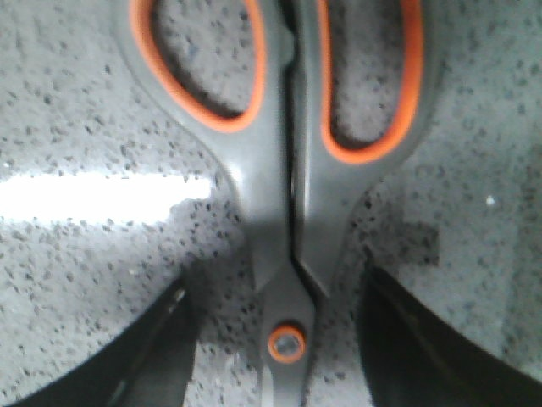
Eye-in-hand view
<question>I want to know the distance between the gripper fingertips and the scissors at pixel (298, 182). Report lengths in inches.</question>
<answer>1.5 in.</answer>
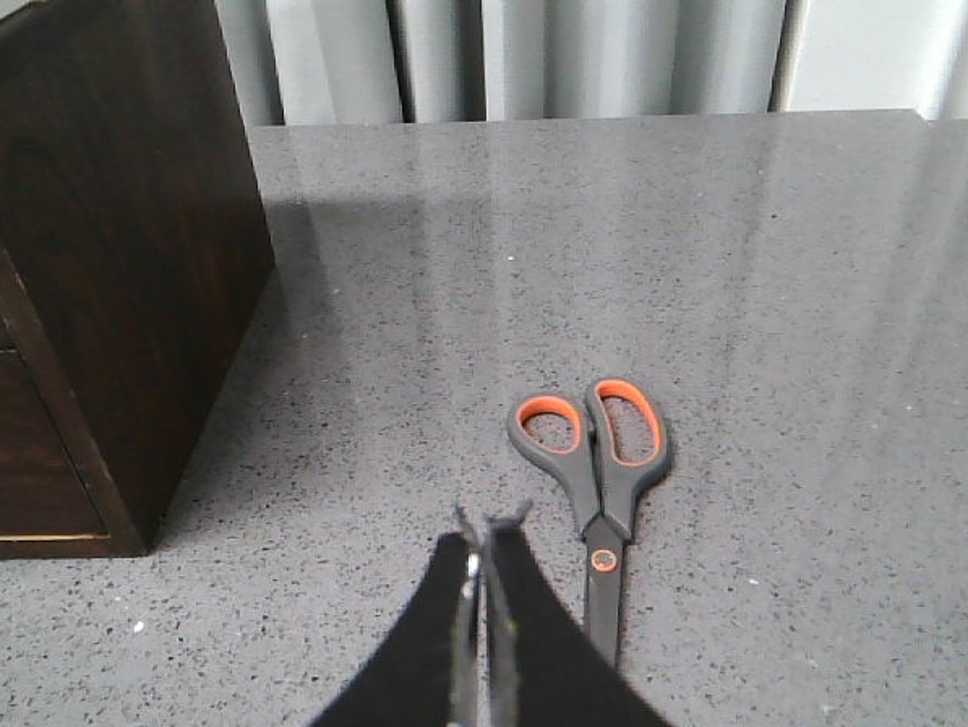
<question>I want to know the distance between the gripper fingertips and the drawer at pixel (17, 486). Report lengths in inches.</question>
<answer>10.8 in.</answer>
